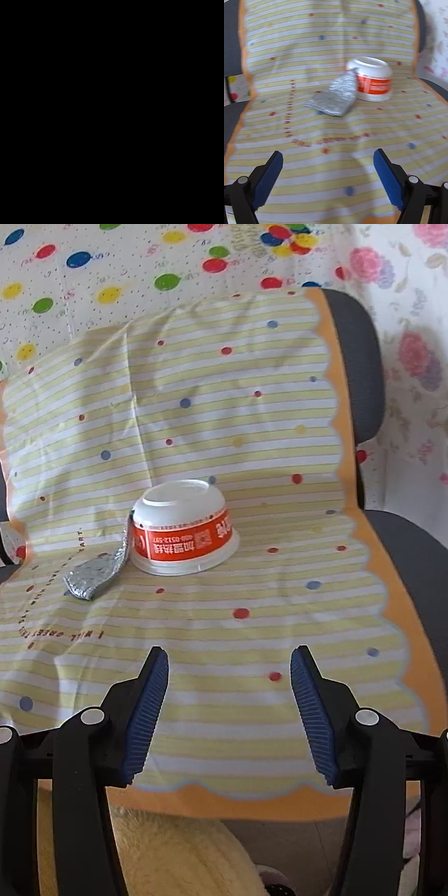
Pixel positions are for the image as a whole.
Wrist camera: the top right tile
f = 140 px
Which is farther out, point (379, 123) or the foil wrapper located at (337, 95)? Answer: the foil wrapper located at (337, 95)
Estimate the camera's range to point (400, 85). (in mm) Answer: 397mm
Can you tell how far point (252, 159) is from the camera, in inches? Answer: 7.7in
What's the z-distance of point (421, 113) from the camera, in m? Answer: 0.289m
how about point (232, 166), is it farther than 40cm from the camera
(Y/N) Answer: N
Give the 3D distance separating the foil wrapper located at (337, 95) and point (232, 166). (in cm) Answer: 27.4cm
